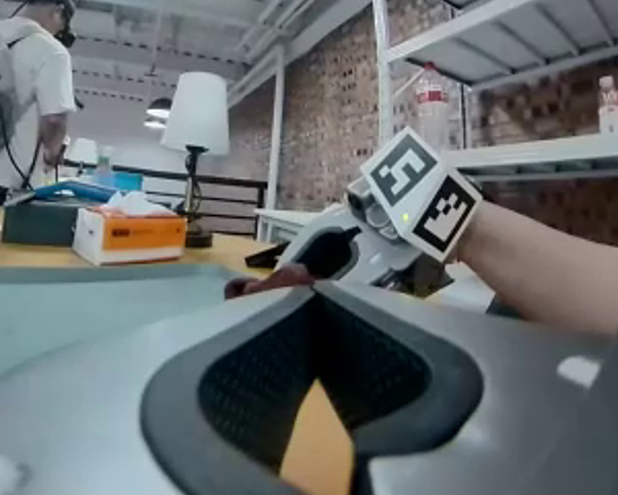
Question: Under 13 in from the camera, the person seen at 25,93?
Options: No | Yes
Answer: No

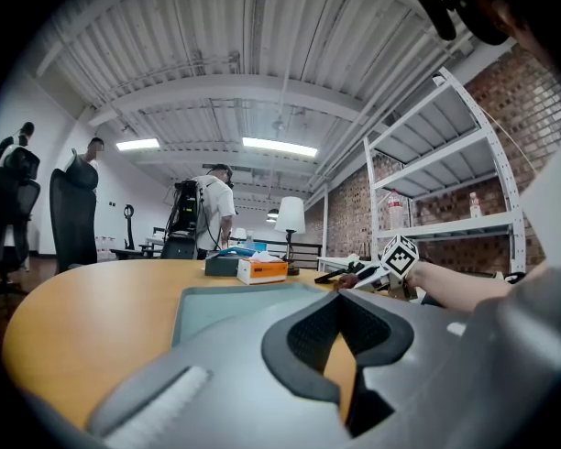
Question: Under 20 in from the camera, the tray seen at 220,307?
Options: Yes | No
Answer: Yes

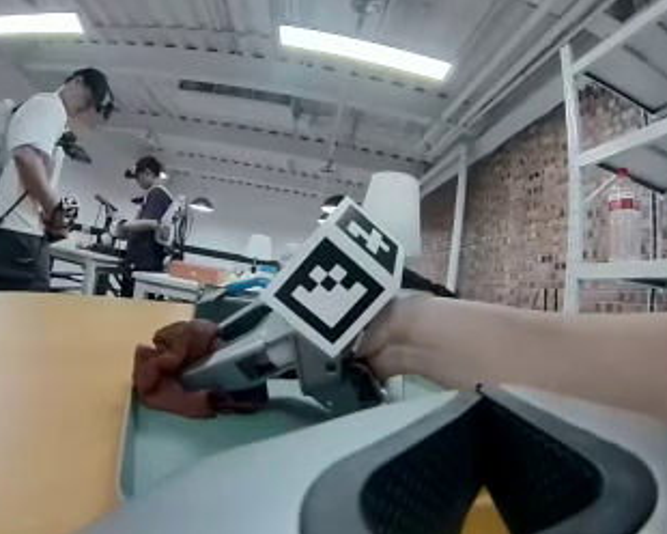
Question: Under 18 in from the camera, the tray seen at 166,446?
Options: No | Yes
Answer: Yes

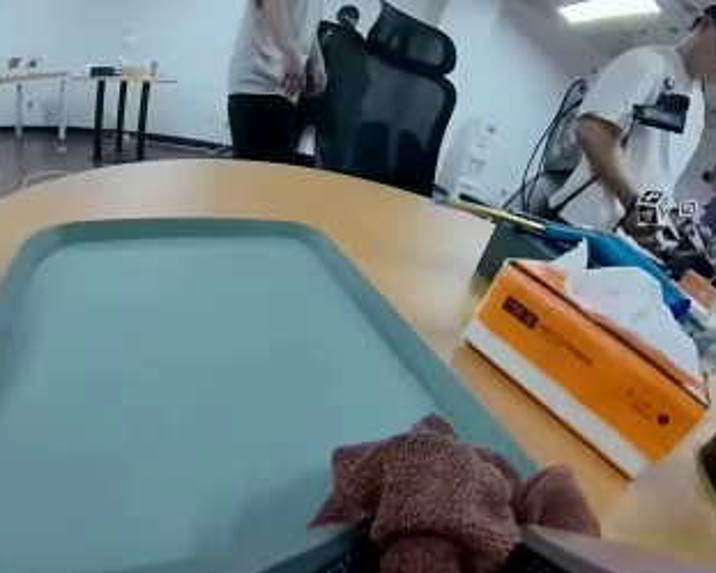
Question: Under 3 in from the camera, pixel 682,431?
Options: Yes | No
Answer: No

